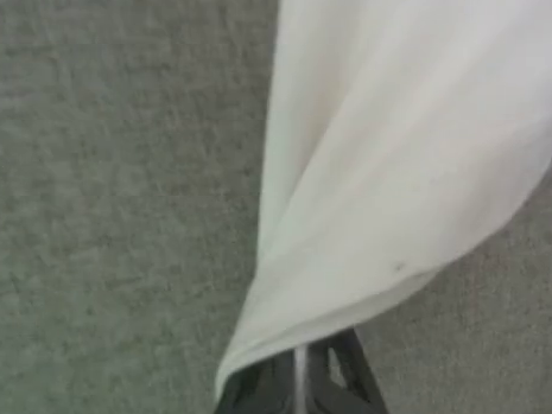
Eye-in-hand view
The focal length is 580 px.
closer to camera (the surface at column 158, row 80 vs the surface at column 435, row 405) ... the surface at column 158, row 80
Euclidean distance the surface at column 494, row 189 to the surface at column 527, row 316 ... 4.9cm
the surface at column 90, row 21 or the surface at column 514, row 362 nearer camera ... the surface at column 90, row 21
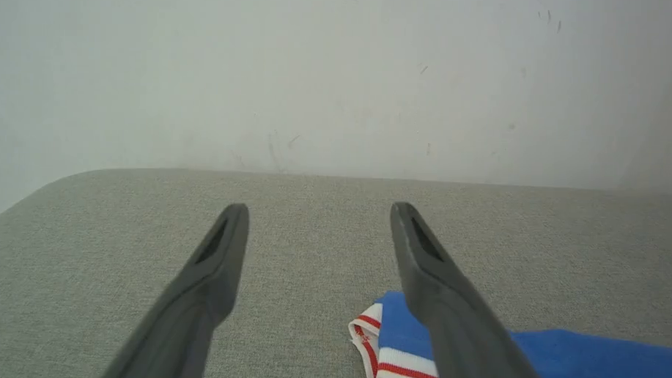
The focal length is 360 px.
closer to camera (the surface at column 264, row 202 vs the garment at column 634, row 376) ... the garment at column 634, row 376
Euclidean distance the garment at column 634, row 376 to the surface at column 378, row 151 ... 45.1cm
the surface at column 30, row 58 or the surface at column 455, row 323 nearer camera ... the surface at column 455, row 323
